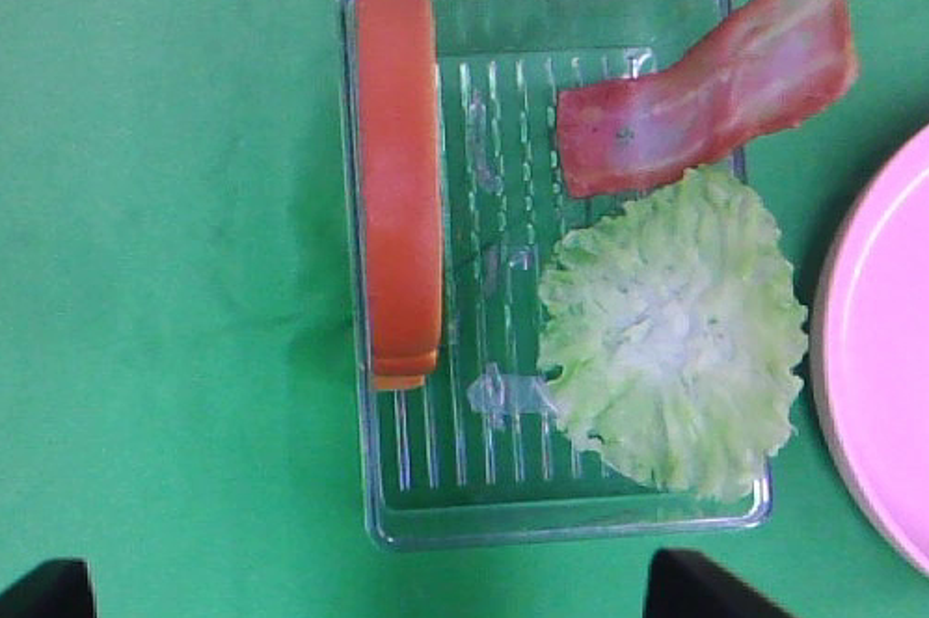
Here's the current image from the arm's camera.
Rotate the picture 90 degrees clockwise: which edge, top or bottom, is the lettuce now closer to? Bottom
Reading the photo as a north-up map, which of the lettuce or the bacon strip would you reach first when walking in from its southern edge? The lettuce
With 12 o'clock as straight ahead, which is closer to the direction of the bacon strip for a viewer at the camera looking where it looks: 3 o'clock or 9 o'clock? 3 o'clock
